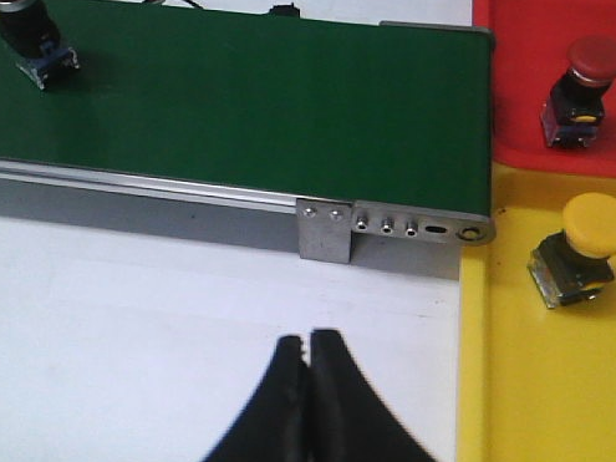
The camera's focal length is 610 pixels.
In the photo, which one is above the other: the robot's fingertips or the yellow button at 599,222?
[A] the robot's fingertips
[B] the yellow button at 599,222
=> B
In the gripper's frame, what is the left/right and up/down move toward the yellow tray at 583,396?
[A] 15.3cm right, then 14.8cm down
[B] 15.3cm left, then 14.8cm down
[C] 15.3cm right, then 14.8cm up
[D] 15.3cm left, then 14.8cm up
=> A
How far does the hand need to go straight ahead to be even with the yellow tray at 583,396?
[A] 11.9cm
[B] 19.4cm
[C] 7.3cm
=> B
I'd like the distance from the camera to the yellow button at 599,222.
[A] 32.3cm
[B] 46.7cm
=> A
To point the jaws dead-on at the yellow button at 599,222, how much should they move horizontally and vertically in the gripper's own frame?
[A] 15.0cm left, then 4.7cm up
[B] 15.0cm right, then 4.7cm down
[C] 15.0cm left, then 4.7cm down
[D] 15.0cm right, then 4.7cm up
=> B
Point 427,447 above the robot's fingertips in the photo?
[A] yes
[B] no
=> B
